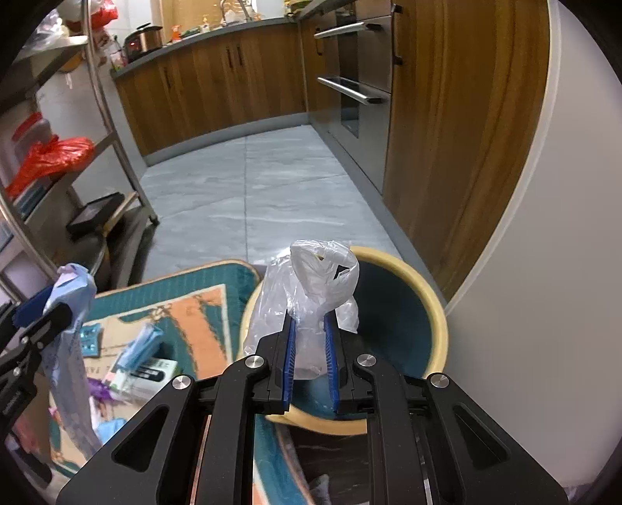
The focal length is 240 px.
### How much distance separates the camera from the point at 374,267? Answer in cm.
35.1 cm

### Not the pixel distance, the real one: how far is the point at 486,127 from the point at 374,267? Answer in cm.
27.9 cm

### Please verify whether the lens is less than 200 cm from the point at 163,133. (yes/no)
yes

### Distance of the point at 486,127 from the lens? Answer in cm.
23.6 cm

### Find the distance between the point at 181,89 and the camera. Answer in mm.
1048 mm

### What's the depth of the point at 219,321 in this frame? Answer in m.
0.320 m

